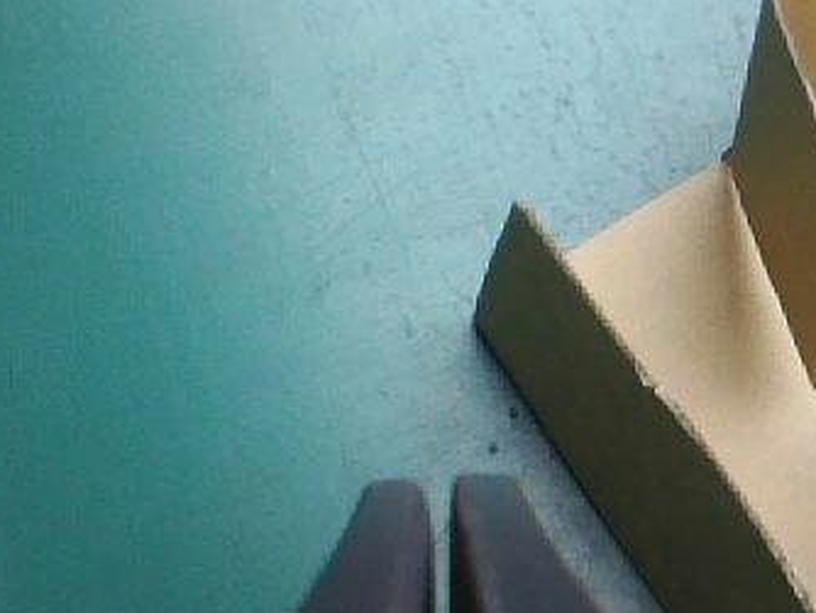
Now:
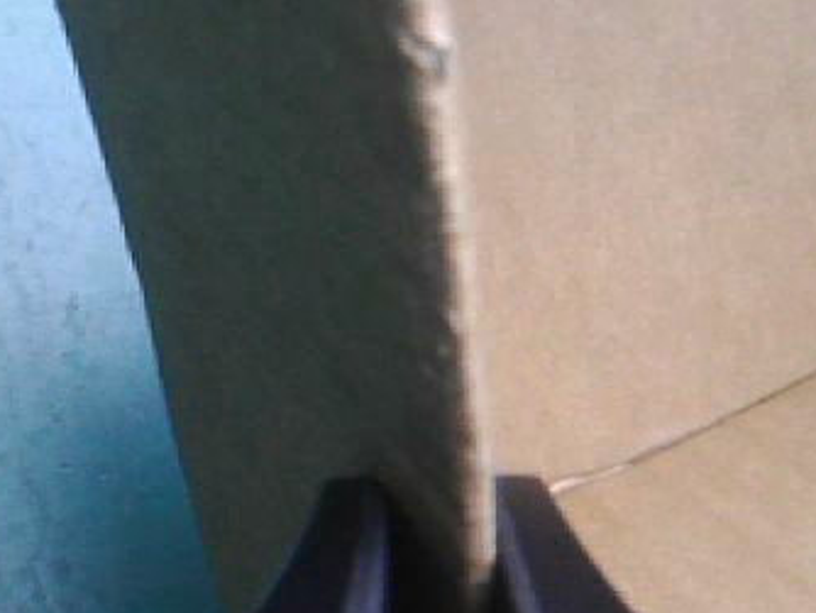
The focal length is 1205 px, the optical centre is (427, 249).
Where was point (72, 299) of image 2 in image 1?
[659, 50]
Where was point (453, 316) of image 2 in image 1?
moved
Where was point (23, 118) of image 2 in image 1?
out of view
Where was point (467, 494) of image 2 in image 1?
moved
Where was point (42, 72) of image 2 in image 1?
out of view
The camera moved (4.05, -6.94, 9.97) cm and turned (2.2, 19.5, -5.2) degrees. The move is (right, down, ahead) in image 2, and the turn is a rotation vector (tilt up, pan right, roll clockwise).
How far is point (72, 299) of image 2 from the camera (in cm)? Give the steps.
Same point in image 1: (659, 50)
Lens distortion: small
With the camera's turn undone = (659, 50) rotated by (-2.2, -19.5, 5.2) degrees = (260, 102)
Parallax in y = 102 - 299 = -197 px
Pixels from centre = 102 - 249 = -147 px
Depth = (focal length · move down - pixels from centre · move ahead) / parallax = (1205 · (-6.94) - (-147) · 9.97) / (-197) = (-8362.7 - (-1465.59)) / (-197) = -6897.11 / (-197) = 35.0 cm
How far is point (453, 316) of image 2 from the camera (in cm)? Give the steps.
Same point in image 1: it moved, so can't triangulate
Estimated depth ≈ 9.7 cm
